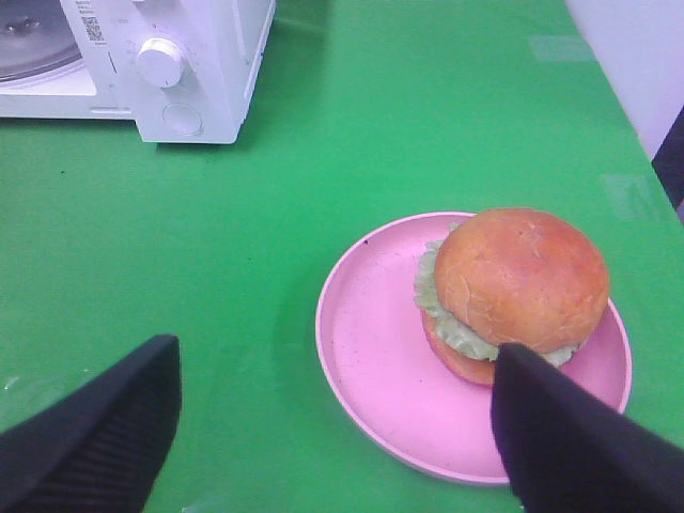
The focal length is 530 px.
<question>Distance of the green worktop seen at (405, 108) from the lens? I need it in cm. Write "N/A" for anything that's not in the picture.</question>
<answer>55.9 centimeters</answer>
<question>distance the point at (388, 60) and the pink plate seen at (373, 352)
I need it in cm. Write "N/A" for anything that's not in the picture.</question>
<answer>37.9 centimeters</answer>
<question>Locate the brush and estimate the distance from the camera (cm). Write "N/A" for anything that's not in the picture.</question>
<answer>N/A</answer>
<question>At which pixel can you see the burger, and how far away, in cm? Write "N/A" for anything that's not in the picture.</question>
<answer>(519, 288), 30.1 centimeters</answer>
